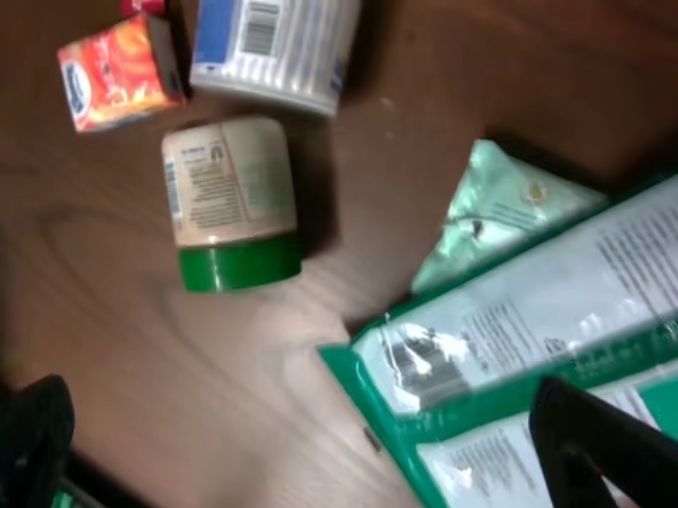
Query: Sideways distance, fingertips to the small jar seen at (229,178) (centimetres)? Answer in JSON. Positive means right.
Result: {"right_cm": -3}
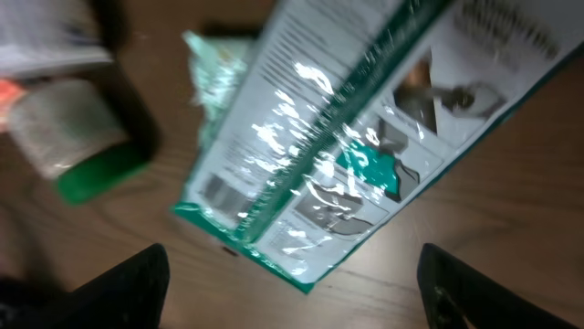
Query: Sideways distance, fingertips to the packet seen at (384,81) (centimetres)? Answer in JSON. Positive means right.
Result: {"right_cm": 5}
